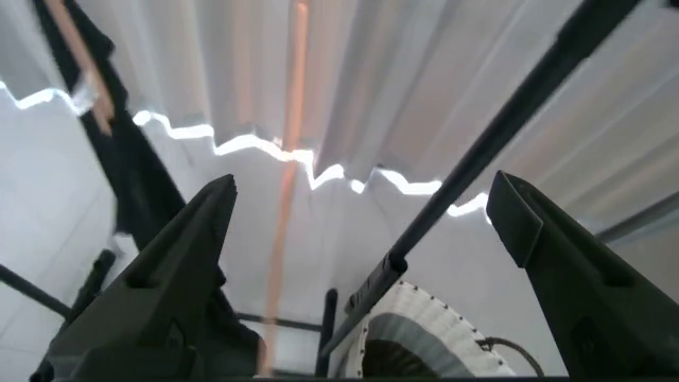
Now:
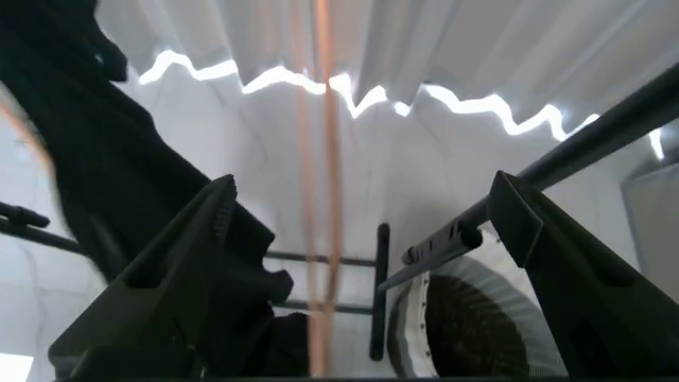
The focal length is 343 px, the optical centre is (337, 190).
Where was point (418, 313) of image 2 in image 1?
[356, 361]
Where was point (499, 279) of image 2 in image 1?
[435, 342]
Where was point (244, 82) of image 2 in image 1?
[217, 143]
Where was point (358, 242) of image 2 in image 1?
[305, 306]
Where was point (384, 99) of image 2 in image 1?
[341, 176]
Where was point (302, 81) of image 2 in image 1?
[271, 148]
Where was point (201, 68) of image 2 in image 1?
[177, 127]
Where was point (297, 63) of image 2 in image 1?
[268, 131]
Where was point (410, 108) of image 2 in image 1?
[364, 186]
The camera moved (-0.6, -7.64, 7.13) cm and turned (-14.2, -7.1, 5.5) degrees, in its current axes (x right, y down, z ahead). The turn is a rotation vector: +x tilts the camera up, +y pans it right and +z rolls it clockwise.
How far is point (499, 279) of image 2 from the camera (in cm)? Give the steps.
In image 1: (435, 342)
Lens distortion: small
Without the rotation = (435, 342) rotated by (14.2, 7.1, -5.5) degrees = (484, 242)
Shift in y = 242 - 279 = -37 px
Pixels from centre = 242 - 190 = 52 px
Depth = (focal length * move down - pixels from centre * move ahead) / shift = (343 * (-7.64) - 52 * 7.13) / (-37) = (-2620.52 - 370.76) / (-37) = -2991.28 / (-37) = 80.8 cm
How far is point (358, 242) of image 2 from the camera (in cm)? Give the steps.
In image 1: (305, 306)
Lens distortion: small
Without the rotation = (305, 306) rotated by (14.2, 7.1, -5.5) degrees = (355, 217)
Shift in y = 217 - 242 = -25 px
Pixels from centre = 217 - 190 = 27 px
Depth = (focal length * move down - pixels from centre * move ahead) / shift = (343 * (-7.64) - 27 * 7.13) / (-25) = (-2620.52 - 192.51) / (-25) = -2813.03 / (-25) = 112.5 cm
